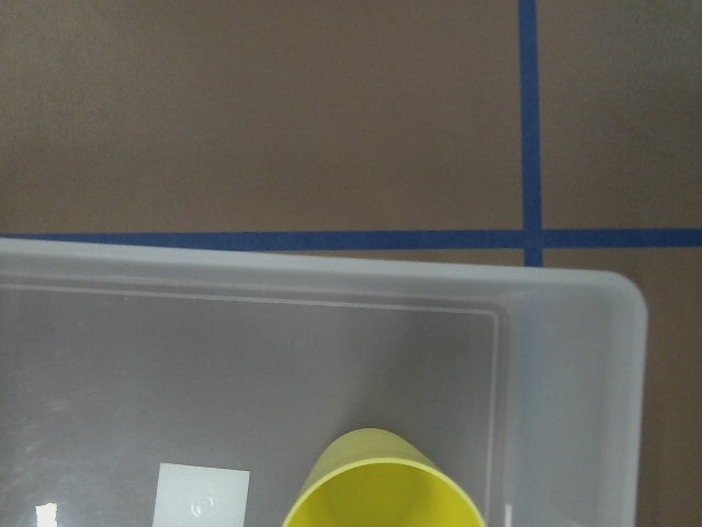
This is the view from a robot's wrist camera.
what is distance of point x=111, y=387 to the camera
I'd estimate 25.4 centimeters.
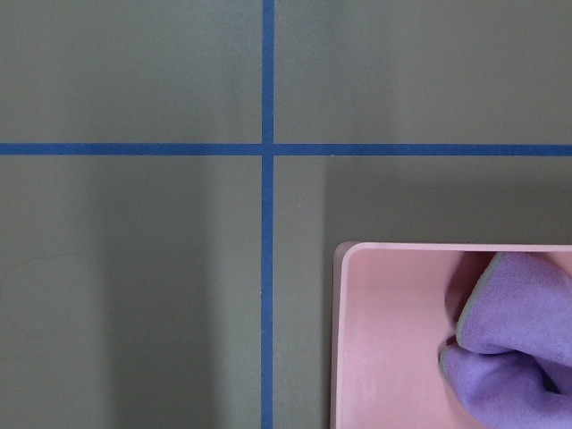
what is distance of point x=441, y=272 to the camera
I'd estimate 36.0 centimeters.
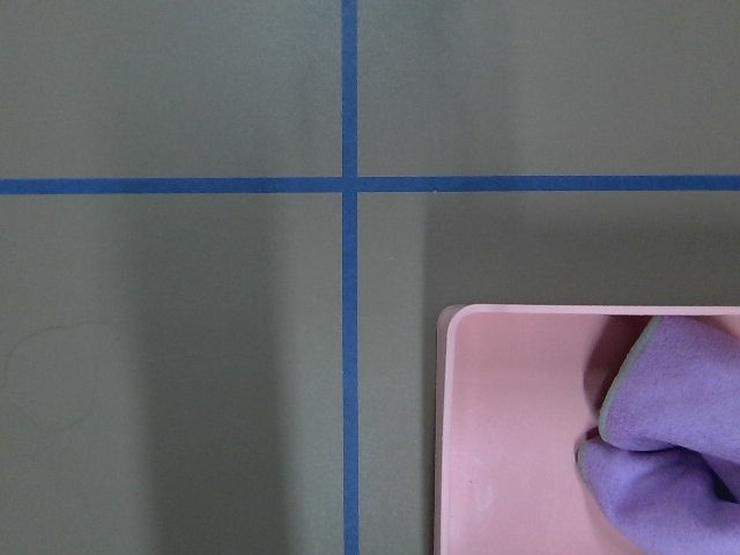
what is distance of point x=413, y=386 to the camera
I'd estimate 35.8 centimeters.
